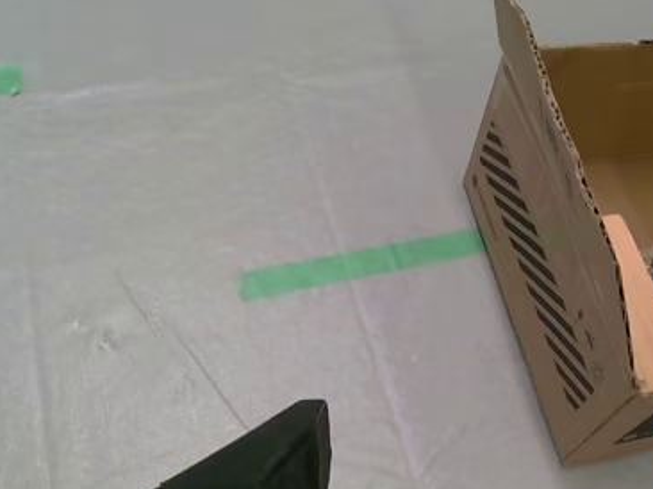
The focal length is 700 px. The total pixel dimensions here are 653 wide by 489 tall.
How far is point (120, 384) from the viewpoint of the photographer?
1.230 feet

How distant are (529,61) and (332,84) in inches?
9.28

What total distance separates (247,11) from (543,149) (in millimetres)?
296

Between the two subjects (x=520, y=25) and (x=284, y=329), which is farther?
(x=284, y=329)

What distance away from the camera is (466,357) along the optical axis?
15.48 inches

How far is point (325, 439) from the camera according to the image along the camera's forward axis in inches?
3.99

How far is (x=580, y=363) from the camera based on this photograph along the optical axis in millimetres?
318

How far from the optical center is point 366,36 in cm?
53.5

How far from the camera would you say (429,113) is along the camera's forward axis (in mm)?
497

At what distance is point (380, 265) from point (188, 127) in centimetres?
15.6

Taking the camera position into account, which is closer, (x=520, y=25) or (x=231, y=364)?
(x=520, y=25)

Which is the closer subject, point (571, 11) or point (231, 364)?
point (231, 364)

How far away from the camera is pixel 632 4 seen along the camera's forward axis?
1.900ft

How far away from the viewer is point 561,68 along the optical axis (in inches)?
15.48

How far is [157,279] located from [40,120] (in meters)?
0.138

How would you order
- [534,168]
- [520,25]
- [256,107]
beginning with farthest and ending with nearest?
[256,107] → [534,168] → [520,25]

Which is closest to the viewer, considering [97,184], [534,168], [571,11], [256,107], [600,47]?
[534,168]

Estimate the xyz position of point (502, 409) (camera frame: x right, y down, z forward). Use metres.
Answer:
(0.097, 0.092, 0.376)

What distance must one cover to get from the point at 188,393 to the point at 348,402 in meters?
0.083

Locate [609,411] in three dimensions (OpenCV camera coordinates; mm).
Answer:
(126, 74, 294)

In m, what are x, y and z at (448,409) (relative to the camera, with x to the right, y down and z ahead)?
(0.067, 0.090, 0.376)

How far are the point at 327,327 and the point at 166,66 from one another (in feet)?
0.730

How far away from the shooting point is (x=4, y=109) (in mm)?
476
